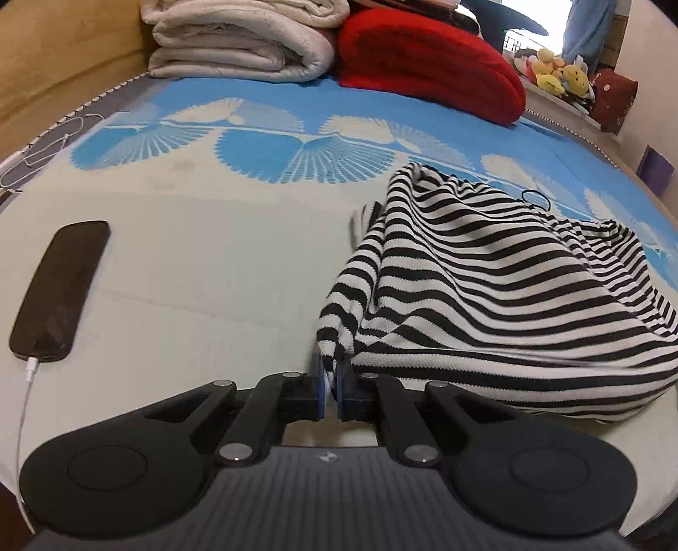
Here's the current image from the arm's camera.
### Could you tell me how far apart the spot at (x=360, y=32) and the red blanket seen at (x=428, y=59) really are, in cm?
Roughly 19.1 cm

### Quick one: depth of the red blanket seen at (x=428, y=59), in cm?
Roughly 65.6 cm

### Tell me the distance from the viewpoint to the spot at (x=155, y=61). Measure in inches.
Roughly 26.1 in

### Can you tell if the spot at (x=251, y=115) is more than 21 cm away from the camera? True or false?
True

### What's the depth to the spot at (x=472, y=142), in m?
Roughly 0.599 m

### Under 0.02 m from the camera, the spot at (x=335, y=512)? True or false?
False

